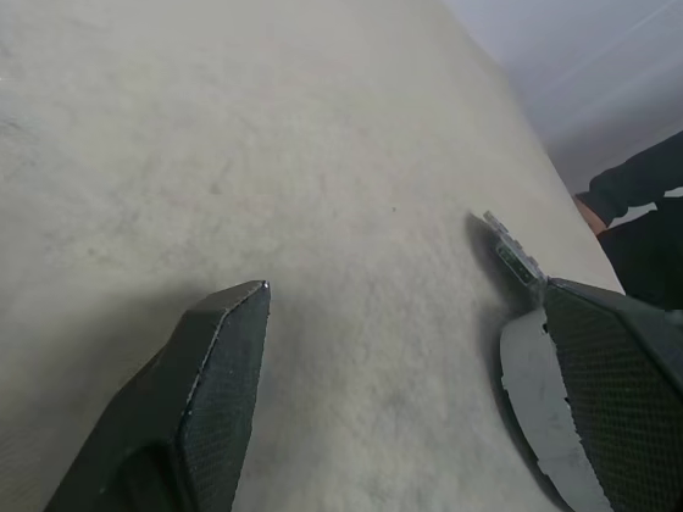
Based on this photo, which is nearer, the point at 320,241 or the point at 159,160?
the point at 159,160

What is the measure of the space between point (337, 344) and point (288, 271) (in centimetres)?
2.5

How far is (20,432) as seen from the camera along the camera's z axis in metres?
0.07

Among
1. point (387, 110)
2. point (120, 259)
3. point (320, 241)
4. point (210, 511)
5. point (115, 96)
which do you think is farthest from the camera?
point (387, 110)

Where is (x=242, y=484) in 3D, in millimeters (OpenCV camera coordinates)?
(-19, 44, 92)

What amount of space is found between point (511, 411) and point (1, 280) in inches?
7.13

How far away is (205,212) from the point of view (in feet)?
0.40

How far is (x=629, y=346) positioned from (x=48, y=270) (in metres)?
0.10

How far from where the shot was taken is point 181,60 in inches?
5.88

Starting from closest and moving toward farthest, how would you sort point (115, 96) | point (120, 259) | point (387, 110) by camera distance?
1. point (120, 259)
2. point (115, 96)
3. point (387, 110)

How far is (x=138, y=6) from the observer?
14.8 cm

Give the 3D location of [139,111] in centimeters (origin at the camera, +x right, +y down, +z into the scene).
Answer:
(-5.2, -3.8, 12.5)

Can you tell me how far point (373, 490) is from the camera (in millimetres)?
117

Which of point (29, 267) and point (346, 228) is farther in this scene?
point (346, 228)

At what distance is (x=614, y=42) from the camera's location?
0.93 m

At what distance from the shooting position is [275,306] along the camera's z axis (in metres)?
0.12

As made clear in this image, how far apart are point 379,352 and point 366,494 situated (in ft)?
0.14

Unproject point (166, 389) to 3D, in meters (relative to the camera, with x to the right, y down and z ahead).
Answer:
(-0.024, 0.019, 0.067)

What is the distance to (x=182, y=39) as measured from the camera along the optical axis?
0.511 ft

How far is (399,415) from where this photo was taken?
139 mm

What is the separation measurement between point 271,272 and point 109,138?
0.05 m

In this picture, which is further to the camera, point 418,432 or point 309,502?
point 418,432

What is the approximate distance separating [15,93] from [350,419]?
108mm
